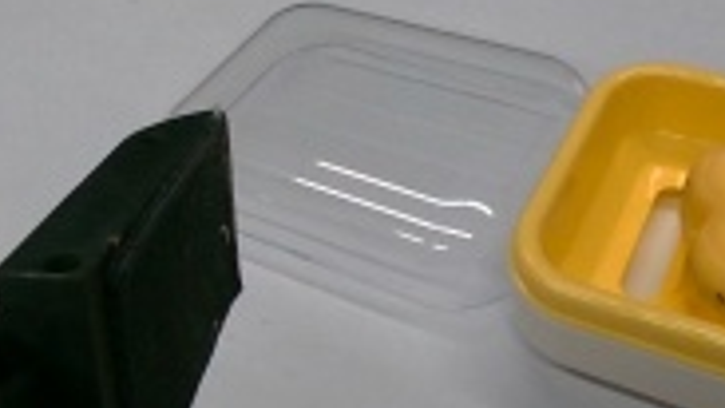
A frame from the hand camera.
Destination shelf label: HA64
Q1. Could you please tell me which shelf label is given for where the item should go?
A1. The item should go to the shelf labelled HA64.

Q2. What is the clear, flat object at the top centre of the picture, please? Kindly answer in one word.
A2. Lid

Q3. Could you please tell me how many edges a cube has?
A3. Twelve edges

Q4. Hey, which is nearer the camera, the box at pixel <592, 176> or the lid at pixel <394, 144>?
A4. Going with the box.

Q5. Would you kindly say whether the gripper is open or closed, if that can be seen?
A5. Only one dark finger is clearly in view, so I can't tell whether the gripper is open or closed.

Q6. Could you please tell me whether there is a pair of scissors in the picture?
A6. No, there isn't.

